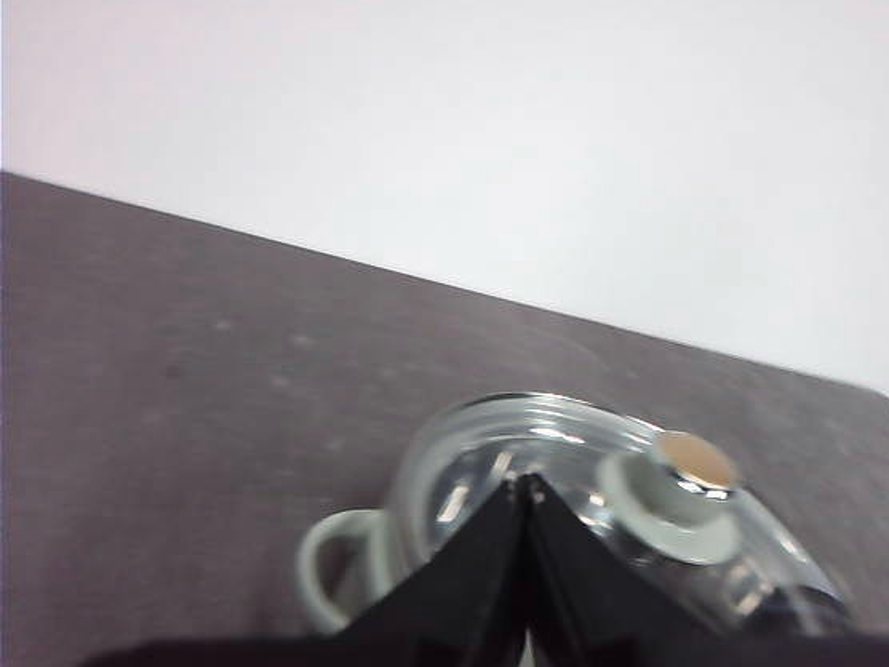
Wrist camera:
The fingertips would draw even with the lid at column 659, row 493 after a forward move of 0.157m.
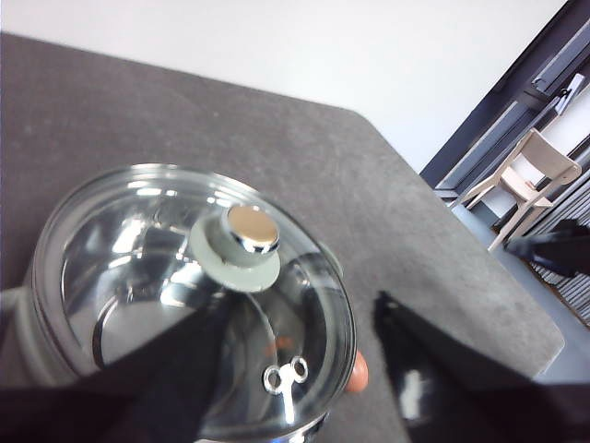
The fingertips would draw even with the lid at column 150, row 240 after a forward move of 0.223m.
